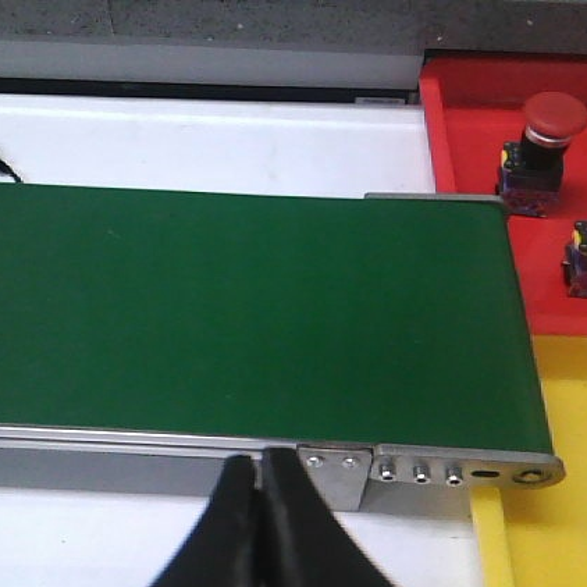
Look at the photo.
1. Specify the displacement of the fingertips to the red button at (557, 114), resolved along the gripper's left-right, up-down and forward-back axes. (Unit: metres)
Right by 0.17 metres; up by 0.04 metres; forward by 0.33 metres
